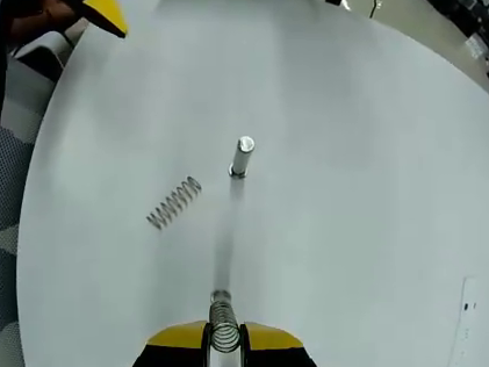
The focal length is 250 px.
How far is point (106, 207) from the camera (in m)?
0.21
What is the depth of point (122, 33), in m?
0.13
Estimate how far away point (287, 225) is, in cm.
21.1
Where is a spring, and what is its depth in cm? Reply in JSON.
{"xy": [188, 189], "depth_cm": 21.3}
